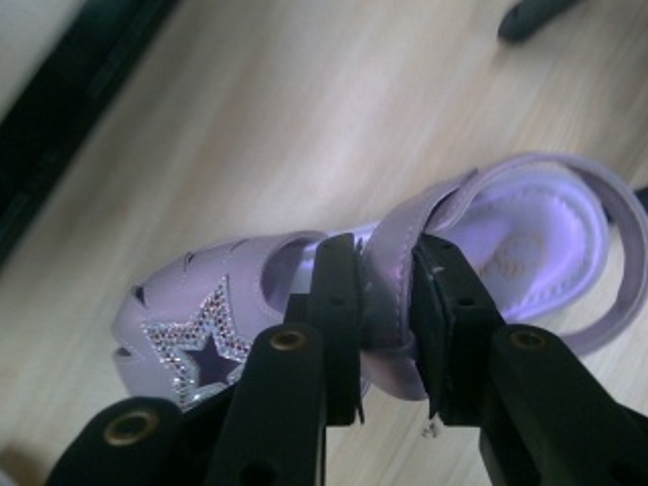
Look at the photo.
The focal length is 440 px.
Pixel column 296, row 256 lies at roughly 14.5 cm from the camera.
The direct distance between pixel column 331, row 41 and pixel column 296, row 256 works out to 10.7 cm.
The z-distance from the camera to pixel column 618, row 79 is 19.0 cm.
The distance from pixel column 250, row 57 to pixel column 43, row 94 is 8.5 cm.
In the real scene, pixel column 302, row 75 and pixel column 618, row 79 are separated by 14.2 cm, point to point.
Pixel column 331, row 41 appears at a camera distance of 19.4 cm.
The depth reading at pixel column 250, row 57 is 19.4 cm.
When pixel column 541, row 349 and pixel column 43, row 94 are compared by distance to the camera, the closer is pixel column 541, row 349.
